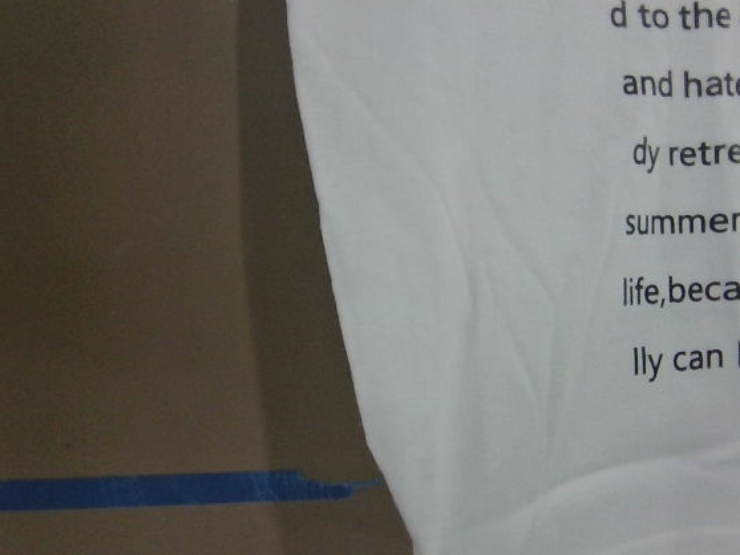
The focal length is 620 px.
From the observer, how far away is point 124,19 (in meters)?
0.193

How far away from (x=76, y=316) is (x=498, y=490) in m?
0.144

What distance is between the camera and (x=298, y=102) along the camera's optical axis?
0.196m

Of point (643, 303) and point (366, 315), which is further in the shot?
point (643, 303)

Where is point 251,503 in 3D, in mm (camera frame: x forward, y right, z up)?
(202, -38, -73)

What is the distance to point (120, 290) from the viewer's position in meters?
0.197

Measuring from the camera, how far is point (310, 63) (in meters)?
0.193

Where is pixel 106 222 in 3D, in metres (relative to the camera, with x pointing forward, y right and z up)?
(0.196, -0.082, 0.017)

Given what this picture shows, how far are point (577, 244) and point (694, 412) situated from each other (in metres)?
0.071

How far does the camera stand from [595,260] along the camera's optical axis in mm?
204

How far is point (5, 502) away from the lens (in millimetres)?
197

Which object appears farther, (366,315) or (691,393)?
(691,393)

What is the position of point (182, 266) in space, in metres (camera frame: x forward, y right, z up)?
(0.197, -0.059, 0.004)

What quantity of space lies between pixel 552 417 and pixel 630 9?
138 mm

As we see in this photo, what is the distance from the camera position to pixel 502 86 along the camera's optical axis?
19.9 centimetres

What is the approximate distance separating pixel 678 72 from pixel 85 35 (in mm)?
192

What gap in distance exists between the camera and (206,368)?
0.199 m

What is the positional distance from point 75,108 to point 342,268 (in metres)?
0.097

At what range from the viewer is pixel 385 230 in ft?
0.623
